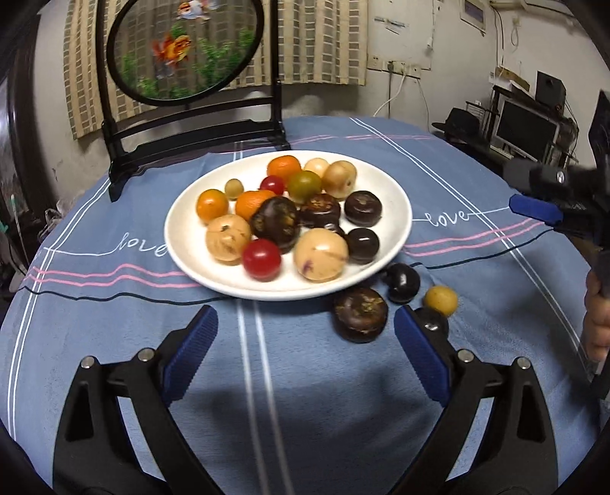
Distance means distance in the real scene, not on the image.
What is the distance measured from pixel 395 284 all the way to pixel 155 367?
165 mm

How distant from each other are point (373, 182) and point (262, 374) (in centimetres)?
24.5

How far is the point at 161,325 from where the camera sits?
15.0 centimetres

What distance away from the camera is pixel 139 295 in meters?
0.164

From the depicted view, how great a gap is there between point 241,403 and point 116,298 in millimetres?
150

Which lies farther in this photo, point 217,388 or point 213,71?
point 213,71

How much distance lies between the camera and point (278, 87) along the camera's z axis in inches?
14.48

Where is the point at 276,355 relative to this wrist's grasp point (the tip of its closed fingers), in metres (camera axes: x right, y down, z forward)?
(-0.019, 0.044, 0.017)

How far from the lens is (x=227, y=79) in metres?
0.335

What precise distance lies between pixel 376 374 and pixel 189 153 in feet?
1.668

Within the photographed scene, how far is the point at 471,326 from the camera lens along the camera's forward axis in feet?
0.486

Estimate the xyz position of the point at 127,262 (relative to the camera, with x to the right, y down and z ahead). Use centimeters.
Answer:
(-17.7, 2.1, 18.5)

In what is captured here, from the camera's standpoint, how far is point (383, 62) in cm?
88.7

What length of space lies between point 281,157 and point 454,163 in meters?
0.350

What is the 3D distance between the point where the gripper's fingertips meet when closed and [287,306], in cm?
5.0

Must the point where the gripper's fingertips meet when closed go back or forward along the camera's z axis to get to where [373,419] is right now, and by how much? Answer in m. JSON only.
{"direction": "back", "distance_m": 0.022}

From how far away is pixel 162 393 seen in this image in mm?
54

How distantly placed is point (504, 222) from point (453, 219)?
3.69 inches

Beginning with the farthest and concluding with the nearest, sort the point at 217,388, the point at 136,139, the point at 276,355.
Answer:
the point at 136,139
the point at 276,355
the point at 217,388

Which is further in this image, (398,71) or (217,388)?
(398,71)

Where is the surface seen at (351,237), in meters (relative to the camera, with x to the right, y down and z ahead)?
(0.037, -0.004, 0.183)

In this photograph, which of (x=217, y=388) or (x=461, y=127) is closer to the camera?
(x=217, y=388)

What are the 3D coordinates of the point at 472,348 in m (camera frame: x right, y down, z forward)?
(0.130, 0.083, 0.133)

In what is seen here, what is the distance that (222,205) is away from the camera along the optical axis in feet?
0.768

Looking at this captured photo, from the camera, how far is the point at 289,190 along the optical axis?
255mm

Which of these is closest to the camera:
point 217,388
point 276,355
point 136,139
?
point 217,388

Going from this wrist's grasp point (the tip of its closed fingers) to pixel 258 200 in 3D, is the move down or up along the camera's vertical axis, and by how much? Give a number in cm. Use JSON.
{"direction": "up", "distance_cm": 7.3}
